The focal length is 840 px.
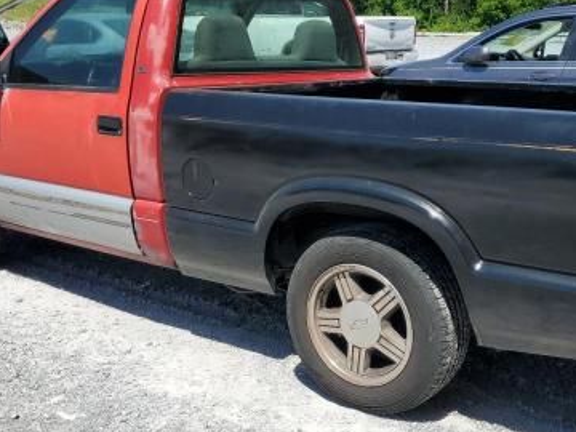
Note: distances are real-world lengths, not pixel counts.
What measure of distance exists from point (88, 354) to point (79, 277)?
126cm

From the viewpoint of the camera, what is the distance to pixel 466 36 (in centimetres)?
3238

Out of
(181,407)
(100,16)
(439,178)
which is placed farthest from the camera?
(100,16)

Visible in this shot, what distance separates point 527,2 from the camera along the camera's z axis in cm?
4038

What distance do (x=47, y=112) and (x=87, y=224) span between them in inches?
25.4

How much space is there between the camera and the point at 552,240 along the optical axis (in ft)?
9.39

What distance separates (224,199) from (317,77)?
1507 mm

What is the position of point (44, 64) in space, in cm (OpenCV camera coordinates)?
(-133, -82, 467)

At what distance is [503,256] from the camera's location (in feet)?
9.85

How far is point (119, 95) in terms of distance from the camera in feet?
13.6

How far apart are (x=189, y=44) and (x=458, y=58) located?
16.9 feet

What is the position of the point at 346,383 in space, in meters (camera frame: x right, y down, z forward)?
(0.25, 0.72, 3.58)

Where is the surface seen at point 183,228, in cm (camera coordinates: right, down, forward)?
(-49, 6, 395)

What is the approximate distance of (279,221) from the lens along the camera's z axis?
3.69 meters

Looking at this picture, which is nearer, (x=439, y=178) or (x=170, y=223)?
(x=439, y=178)

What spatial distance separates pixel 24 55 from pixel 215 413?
2385mm

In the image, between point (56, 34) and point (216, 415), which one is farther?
point (56, 34)

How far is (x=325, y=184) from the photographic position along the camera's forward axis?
133 inches

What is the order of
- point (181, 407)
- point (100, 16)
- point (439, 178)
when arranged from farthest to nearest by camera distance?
1. point (100, 16)
2. point (181, 407)
3. point (439, 178)

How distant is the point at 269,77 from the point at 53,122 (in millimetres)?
1184

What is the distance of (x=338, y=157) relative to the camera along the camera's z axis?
11.0 feet

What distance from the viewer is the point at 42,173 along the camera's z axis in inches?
182

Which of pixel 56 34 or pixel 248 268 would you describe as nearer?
pixel 248 268
